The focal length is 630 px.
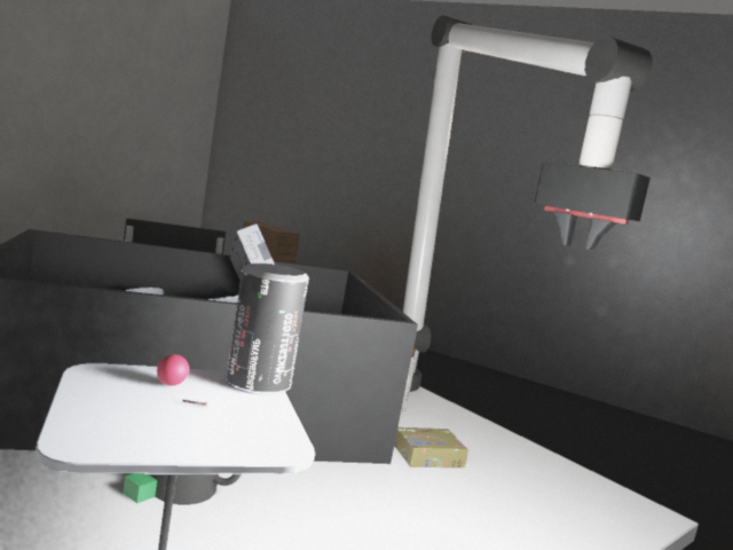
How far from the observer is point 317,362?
2.916 ft

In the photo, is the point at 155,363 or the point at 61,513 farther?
the point at 155,363

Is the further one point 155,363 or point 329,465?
point 329,465

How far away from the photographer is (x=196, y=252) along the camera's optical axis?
1.20 meters

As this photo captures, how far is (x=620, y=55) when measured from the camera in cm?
82.1

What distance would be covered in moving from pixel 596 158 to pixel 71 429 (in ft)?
2.33

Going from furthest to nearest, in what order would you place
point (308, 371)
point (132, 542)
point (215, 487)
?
1. point (308, 371)
2. point (215, 487)
3. point (132, 542)

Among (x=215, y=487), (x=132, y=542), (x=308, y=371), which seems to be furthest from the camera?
(x=308, y=371)

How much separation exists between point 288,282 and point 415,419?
24.54 inches

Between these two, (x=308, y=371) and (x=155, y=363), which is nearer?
(x=155, y=363)

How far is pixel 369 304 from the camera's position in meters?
1.12

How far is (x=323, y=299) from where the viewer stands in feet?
4.20

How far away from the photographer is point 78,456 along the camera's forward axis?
44.8 centimetres

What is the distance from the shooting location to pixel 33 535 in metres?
0.65

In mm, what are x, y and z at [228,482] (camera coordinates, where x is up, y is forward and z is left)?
(-251, 762, 166)

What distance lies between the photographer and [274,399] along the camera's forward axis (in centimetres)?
61.8

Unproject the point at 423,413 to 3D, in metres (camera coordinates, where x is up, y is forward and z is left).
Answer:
(-0.259, 1.188, -0.107)

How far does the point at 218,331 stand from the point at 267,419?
30.2 centimetres

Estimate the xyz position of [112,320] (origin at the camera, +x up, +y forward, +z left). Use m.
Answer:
(-0.058, 0.805, 0.323)

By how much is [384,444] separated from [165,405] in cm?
45.4

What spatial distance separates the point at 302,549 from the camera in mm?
705

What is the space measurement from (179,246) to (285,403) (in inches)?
90.30

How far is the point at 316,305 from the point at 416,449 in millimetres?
424
